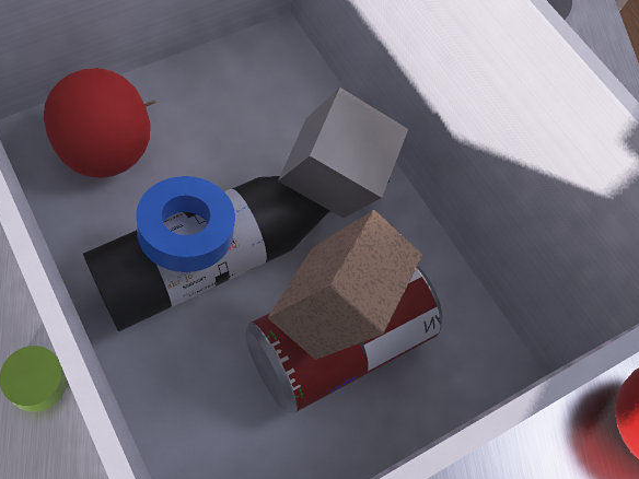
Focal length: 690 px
Straight-line distance, the box at (347,287) to the block at (344,154): 12 centimetres.
The extra depth of the block at (344,154) over the box at (347,287) is 8 centimetres.
The 3D distance between the cylinder at (33,378) and the spot at (288,246) comes to 20 centimetres.
The depth of the spot at (138,331) is 49 centimetres.
The cylinder at (33,378) has a depth from the camera of 45 centimetres.
